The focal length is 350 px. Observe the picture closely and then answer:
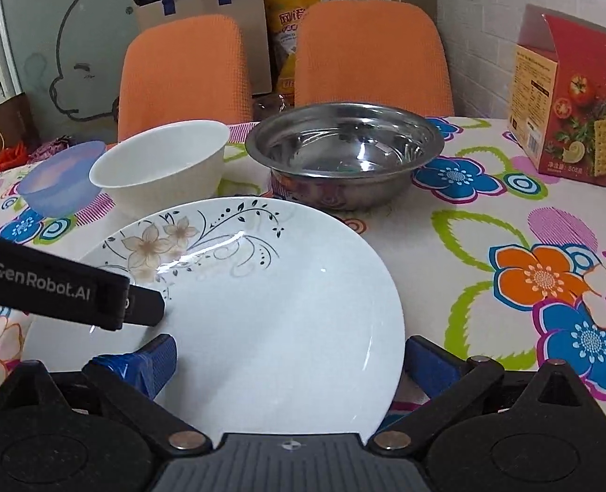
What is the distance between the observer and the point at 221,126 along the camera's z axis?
265 millimetres

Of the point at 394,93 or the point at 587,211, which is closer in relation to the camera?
the point at 587,211

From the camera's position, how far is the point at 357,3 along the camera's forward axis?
2.204 feet

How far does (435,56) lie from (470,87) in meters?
0.243

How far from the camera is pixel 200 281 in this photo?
0.196 meters

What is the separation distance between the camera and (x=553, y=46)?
0.210m

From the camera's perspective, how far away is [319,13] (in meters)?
0.683

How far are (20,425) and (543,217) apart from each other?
305 millimetres

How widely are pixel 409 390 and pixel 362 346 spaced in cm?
3.0

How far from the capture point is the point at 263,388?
0.469 feet

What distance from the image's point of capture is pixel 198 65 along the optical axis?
2.341 feet

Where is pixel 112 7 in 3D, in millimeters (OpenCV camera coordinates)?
(-750, -960, 1000)

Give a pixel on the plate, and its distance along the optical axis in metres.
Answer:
(274,303), 0.182 metres

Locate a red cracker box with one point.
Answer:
(594, 120)

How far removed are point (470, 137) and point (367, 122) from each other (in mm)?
143

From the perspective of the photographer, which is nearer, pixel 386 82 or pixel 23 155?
pixel 386 82

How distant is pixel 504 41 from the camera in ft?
2.030

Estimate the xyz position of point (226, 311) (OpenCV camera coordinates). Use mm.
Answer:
(-41, 35, 180)

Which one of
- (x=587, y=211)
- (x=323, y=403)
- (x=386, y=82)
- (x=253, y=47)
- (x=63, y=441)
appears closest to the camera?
(x=63, y=441)
